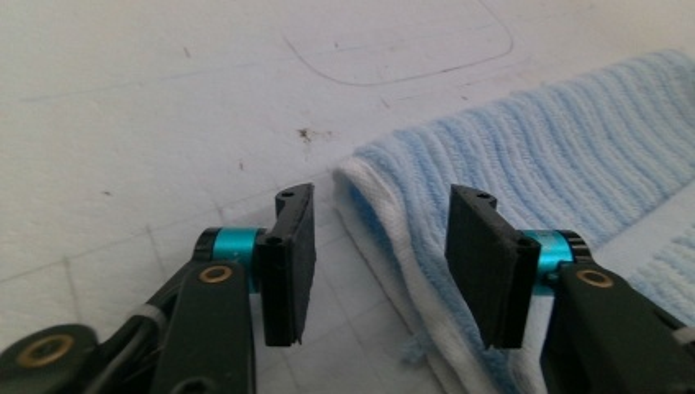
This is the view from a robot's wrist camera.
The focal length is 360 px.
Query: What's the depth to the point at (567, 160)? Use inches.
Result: 6.4 inches from the camera.
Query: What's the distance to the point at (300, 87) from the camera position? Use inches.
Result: Looks like 5.7 inches.
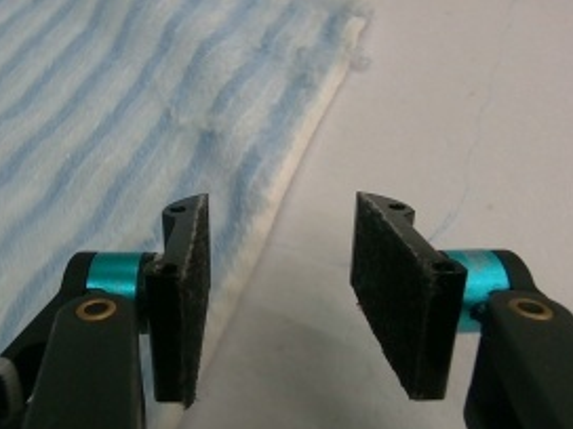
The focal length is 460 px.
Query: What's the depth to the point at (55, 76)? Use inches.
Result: 6.5 inches from the camera.
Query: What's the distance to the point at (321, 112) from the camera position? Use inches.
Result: Looks like 6.3 inches.
